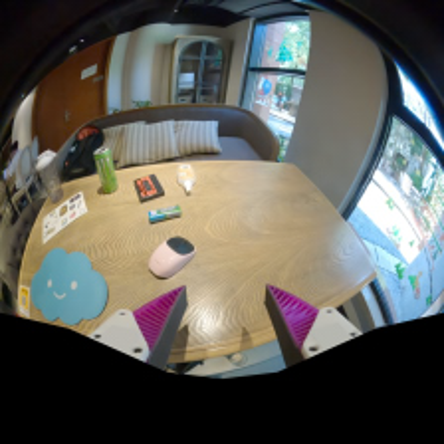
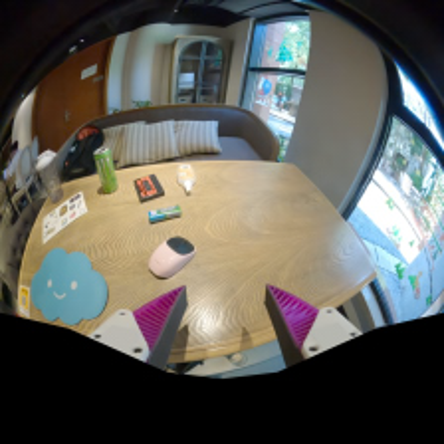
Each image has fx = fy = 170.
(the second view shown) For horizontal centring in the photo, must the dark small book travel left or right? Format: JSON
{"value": "right"}
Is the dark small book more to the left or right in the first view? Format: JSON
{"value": "left"}
